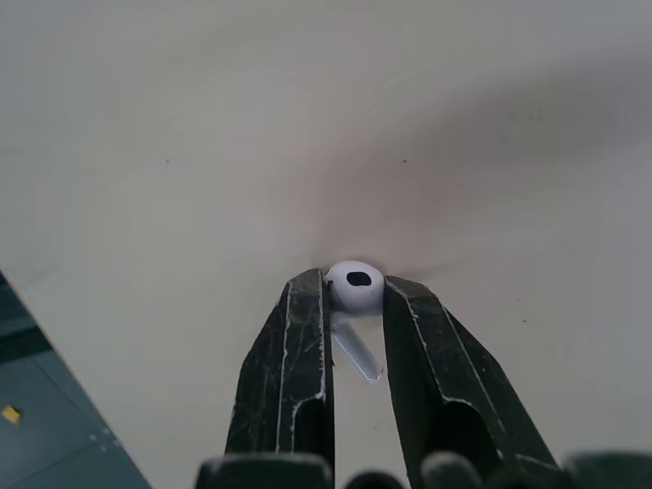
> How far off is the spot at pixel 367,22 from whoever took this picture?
3.3 inches.
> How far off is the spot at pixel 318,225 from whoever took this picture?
3.9 inches.
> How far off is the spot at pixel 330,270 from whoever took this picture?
4.0 inches.
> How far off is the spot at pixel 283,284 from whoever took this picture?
4.1 inches.
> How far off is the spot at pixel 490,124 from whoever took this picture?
3.5 inches.
